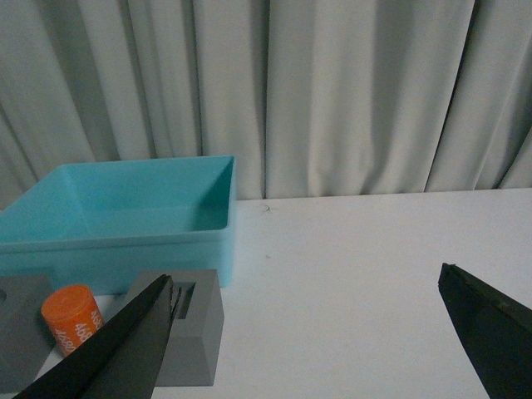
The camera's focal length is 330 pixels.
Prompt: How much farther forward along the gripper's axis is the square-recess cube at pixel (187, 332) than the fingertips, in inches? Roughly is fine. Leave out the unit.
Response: 5

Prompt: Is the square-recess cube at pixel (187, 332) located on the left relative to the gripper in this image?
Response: Yes

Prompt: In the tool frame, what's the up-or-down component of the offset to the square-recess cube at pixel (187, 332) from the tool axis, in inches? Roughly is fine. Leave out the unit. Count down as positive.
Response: 7

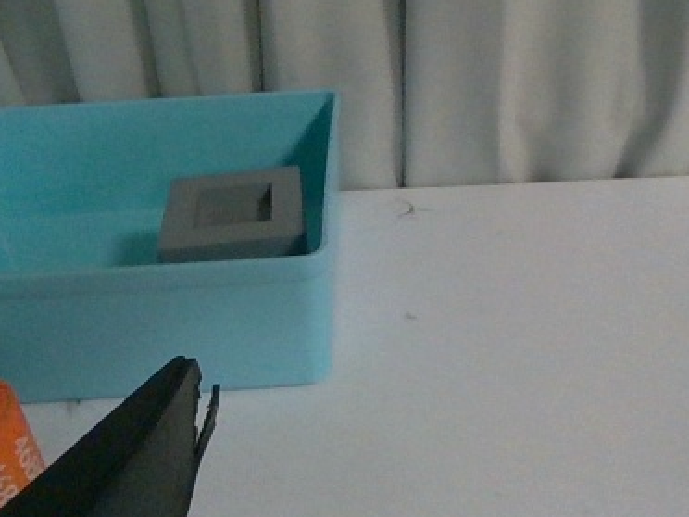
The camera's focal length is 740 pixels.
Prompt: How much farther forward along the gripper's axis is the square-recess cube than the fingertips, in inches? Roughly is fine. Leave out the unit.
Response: 14

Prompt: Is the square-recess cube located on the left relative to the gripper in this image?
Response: Yes

